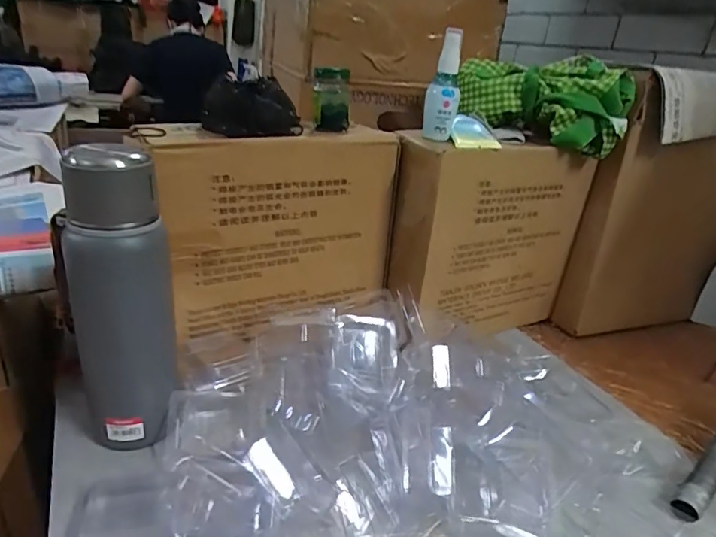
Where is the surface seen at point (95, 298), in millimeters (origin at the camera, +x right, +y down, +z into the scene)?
(-229, 27, 429)

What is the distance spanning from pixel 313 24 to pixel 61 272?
0.493 metres

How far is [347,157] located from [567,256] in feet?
1.251

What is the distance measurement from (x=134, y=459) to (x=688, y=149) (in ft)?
2.647

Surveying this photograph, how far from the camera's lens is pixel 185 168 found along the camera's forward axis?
466mm

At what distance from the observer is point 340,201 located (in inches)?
22.59

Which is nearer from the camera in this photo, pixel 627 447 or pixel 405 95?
pixel 627 447

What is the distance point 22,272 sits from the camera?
0.434m

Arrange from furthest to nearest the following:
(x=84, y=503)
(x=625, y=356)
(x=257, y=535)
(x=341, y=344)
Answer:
(x=625, y=356) > (x=341, y=344) > (x=84, y=503) > (x=257, y=535)

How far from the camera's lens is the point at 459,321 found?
26.45 inches

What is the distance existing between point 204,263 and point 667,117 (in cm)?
58.9

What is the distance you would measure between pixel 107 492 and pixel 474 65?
2.154 ft

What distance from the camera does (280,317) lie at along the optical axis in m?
0.600

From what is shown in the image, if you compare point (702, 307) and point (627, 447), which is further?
point (702, 307)

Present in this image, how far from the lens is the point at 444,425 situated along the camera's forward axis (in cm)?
49.0

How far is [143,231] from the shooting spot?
39.4cm

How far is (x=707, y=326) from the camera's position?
847mm

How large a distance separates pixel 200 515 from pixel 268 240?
27.6cm

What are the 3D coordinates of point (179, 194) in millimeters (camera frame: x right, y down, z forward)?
(-171, -71, 472)

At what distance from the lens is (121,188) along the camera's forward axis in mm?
374

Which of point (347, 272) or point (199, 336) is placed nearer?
point (199, 336)

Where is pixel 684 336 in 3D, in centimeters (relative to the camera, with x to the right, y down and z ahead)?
(53.5, 11.2, 80.7)

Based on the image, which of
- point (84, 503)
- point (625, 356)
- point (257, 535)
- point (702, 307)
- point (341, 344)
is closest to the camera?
point (257, 535)
